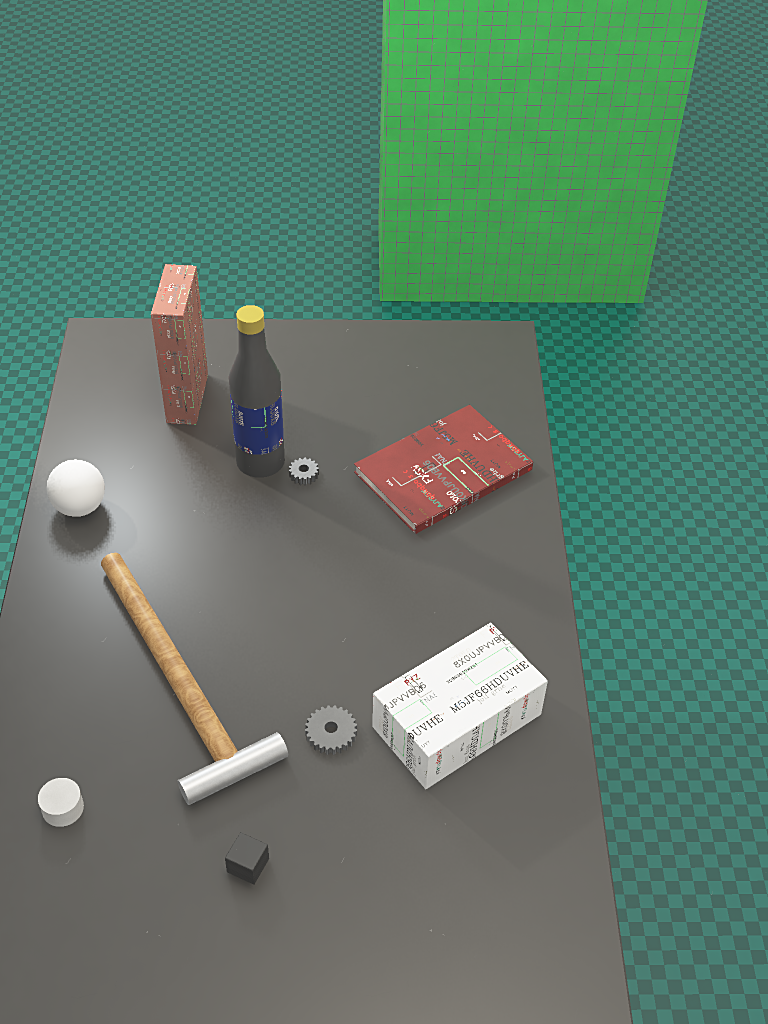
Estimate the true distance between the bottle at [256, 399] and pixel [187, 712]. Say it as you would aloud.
Thirty-seven centimetres.
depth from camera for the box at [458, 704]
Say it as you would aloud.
One hundred thirty centimetres.
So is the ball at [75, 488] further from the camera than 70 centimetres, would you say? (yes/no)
Yes.
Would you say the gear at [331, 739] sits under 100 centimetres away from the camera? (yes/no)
No.
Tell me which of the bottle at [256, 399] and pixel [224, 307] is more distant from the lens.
Pixel [224, 307].
